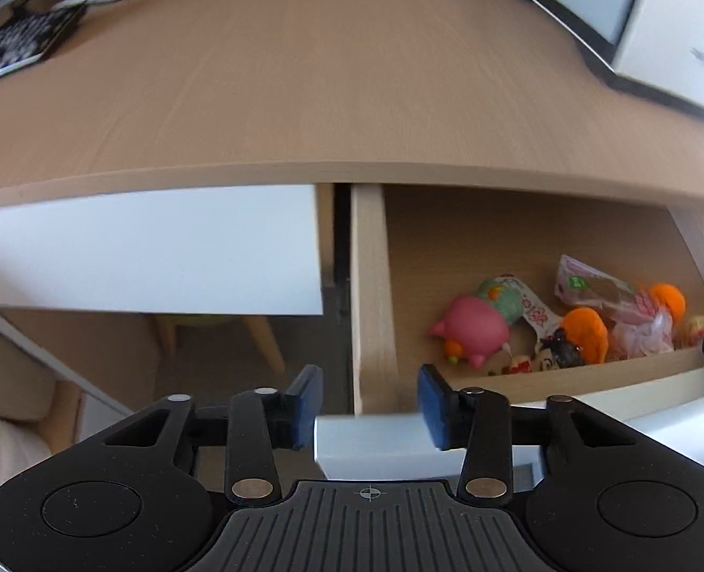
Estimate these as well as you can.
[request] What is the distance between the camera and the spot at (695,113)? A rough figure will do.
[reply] about 279 mm
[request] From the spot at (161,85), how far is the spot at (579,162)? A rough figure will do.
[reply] about 318 mm
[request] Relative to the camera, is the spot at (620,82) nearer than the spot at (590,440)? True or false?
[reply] false
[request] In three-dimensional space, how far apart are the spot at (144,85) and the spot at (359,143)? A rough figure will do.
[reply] about 200 mm
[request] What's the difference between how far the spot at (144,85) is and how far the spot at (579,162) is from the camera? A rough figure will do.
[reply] about 40 mm
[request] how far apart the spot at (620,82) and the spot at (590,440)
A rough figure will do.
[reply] about 365 mm
